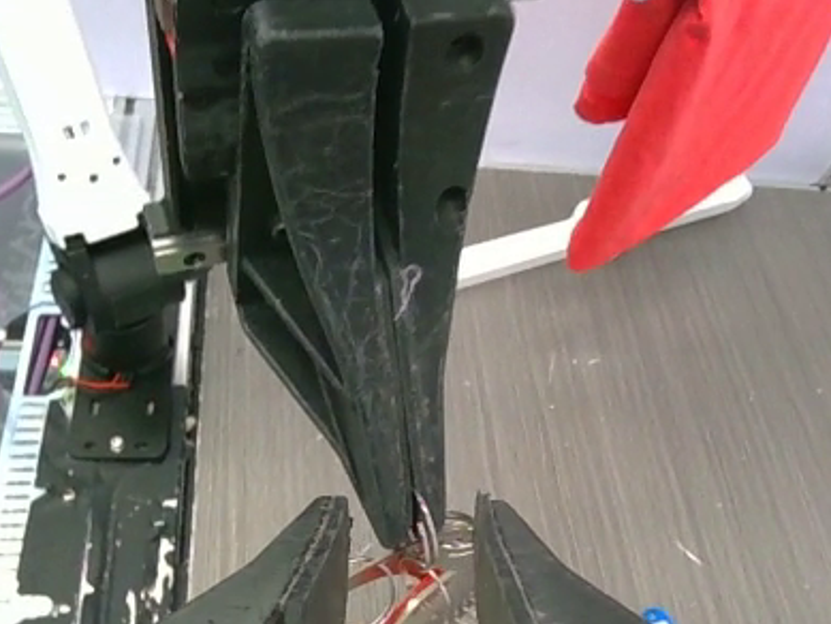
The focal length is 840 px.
Measured from the fingertips, the red bag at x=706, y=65 is 0.402 meters away.
